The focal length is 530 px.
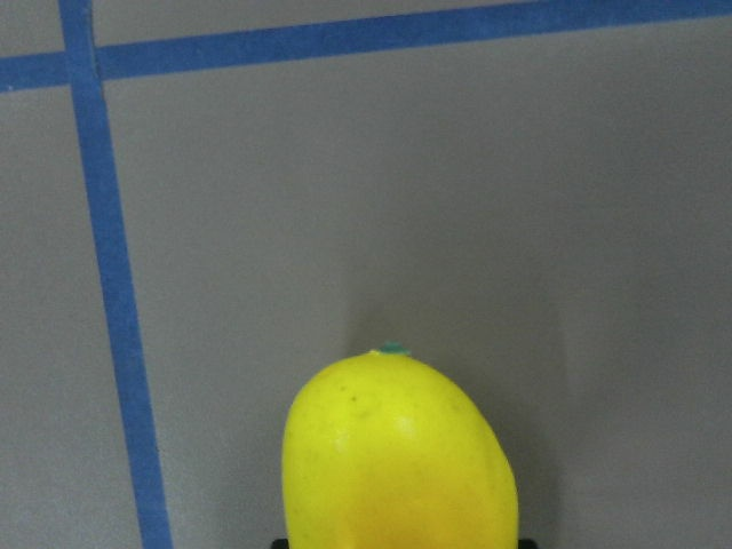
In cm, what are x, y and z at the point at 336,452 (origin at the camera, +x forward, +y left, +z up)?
(13.5, 0.7, -4.5)

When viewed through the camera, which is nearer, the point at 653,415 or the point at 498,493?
the point at 498,493

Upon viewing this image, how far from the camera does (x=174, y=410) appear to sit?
17.6cm

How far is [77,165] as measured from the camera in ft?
0.543

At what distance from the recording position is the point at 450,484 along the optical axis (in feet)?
0.441

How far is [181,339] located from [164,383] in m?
0.016

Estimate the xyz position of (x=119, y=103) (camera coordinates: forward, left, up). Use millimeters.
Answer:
(163, 76, 53)

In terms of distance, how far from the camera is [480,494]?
137mm

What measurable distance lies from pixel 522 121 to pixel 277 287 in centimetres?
9.3

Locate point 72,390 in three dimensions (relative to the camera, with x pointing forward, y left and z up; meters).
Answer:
(0.174, 0.097, -0.037)

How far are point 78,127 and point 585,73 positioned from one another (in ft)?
0.518

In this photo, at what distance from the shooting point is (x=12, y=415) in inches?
6.90

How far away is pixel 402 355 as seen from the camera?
0.503 feet

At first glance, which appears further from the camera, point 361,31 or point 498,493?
point 361,31

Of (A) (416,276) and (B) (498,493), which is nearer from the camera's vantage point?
(B) (498,493)

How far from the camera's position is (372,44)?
0.162 m

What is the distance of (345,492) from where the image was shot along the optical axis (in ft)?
0.438

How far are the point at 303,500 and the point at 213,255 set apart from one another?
7.9 centimetres

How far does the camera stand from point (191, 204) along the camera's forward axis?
0.168 meters

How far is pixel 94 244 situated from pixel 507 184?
0.132 m

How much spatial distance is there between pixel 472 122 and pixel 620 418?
109mm
